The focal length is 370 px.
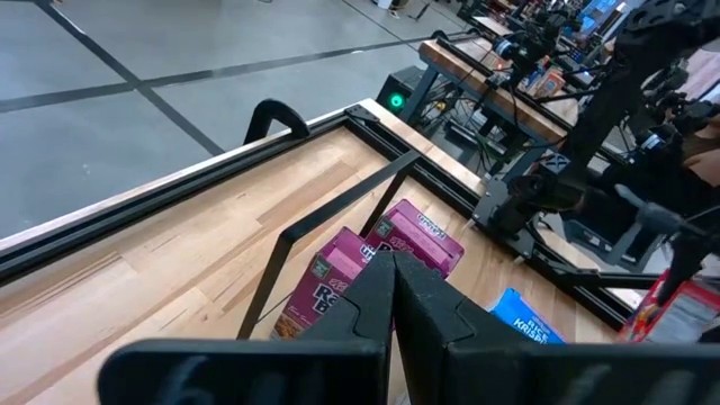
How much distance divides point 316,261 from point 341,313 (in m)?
0.189

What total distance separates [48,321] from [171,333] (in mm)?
93

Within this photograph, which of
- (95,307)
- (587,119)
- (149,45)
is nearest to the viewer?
(95,307)

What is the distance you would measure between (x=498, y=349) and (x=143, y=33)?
9.809ft

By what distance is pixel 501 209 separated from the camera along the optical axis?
67.9 cm

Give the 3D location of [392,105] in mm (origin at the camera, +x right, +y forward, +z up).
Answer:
(184, 2267, 626)

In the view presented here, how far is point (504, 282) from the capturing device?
0.603m

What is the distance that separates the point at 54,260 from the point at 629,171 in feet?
6.174

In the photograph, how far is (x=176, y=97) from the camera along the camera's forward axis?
6.744 feet

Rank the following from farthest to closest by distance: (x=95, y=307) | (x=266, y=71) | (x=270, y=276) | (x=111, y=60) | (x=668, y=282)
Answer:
(x=266, y=71), (x=111, y=60), (x=668, y=282), (x=95, y=307), (x=270, y=276)

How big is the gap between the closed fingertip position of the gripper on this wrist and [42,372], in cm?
32.2

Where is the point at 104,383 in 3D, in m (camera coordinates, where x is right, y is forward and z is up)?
(-0.026, 0.036, -0.018)

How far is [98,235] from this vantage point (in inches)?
14.25

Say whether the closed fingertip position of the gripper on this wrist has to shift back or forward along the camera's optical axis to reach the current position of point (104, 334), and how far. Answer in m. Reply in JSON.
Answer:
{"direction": "forward", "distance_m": 0.200}

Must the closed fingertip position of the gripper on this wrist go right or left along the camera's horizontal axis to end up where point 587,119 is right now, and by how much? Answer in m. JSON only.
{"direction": "right", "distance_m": 0.344}

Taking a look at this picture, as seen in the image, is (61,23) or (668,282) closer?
(668,282)

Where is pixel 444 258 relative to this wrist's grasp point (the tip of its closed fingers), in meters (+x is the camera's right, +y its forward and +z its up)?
(0.058, 0.192, -0.024)

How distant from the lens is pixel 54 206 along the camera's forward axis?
1310 mm

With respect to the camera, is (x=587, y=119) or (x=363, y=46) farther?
(x=363, y=46)

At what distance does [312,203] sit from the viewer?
21.26 inches

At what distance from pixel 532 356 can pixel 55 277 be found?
41.3cm

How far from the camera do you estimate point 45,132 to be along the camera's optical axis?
1523 millimetres

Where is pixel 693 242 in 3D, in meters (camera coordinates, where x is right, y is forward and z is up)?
(0.362, 0.394, -0.040)

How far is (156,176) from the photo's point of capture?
160.3cm

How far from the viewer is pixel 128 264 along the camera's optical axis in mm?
359

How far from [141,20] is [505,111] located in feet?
8.163

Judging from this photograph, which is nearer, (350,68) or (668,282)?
(668,282)
